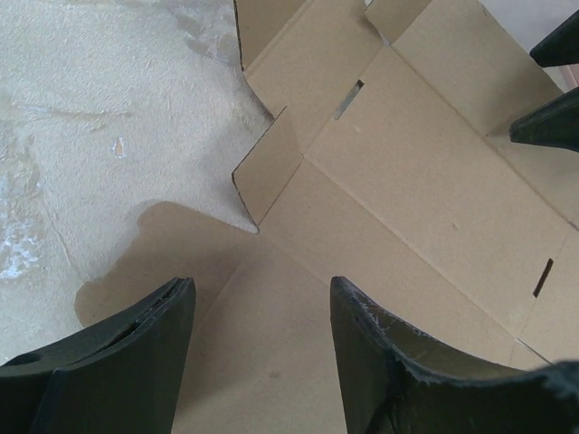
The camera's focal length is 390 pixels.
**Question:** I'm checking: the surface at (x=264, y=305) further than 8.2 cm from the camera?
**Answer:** Yes.

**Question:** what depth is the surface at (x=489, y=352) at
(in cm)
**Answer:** About 23.6 cm.

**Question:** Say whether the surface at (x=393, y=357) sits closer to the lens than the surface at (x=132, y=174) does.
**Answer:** Yes.

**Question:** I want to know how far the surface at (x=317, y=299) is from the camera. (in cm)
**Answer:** About 19.6 cm.

